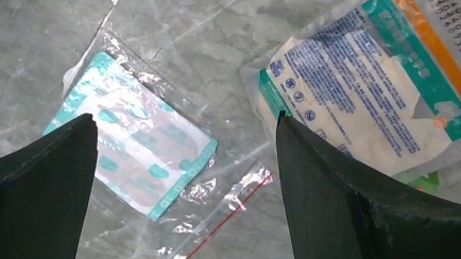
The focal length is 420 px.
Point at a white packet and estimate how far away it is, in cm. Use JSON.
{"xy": [410, 75], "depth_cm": 20.6}
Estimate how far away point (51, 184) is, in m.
0.104
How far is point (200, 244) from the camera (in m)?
0.258
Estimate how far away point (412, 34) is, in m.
0.203
